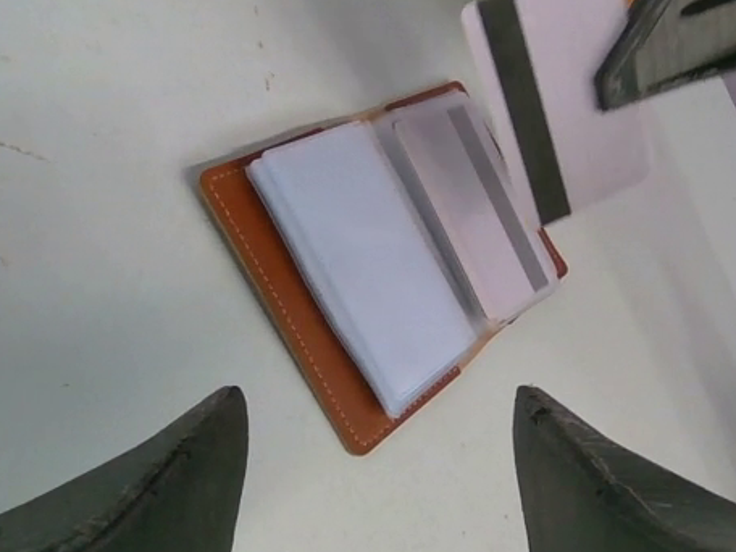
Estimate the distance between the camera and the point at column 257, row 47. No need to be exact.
259 millimetres.
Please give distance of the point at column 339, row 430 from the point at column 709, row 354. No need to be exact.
285 millimetres.
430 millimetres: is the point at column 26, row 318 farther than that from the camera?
No.
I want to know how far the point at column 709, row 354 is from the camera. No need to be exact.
409 millimetres.
